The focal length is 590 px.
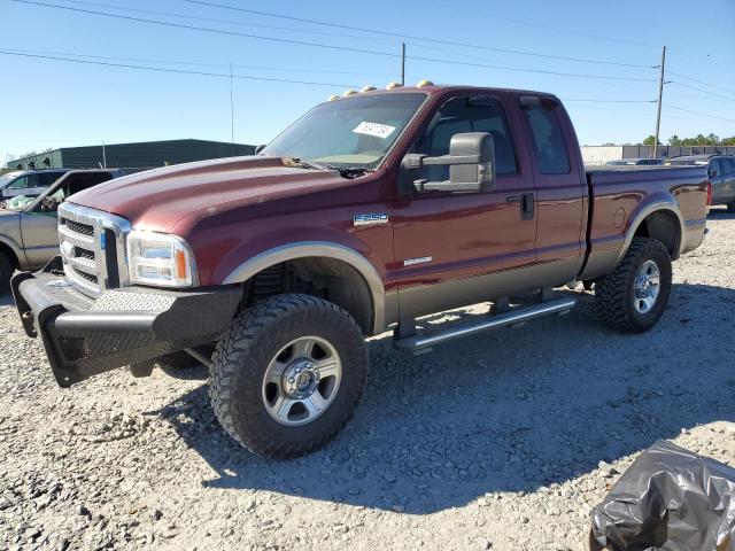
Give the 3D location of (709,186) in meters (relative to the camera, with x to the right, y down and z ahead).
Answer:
(3.51, -0.91, 6.05)

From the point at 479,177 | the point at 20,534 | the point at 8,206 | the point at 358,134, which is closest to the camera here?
the point at 20,534

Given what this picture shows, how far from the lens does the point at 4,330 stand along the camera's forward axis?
590 centimetres

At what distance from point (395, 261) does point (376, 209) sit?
0.35 m

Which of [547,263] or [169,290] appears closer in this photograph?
[169,290]

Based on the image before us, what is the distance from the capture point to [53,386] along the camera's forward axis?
4375mm

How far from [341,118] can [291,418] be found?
7.06ft

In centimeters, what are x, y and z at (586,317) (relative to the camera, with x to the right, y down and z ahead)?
(222, 43, 598)

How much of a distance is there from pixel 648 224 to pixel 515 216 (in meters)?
2.22

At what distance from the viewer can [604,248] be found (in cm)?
501

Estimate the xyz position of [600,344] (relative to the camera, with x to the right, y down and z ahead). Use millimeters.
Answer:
(2061, 616, 5223)

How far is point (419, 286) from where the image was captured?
148 inches

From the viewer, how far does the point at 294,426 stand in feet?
10.7

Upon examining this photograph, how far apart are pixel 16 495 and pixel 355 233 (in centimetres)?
221

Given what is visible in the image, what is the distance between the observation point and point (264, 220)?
3.05 m

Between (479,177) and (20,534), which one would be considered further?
(479,177)

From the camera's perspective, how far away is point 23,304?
381 centimetres

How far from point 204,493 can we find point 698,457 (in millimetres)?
2343

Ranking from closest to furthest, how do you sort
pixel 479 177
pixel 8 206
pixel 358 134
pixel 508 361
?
pixel 479 177, pixel 358 134, pixel 508 361, pixel 8 206

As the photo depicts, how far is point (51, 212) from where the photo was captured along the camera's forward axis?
25.7 feet

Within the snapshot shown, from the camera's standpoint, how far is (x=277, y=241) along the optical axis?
10.1 feet

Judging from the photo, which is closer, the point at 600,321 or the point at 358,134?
the point at 358,134

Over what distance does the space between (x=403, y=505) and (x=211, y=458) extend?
1.16 meters
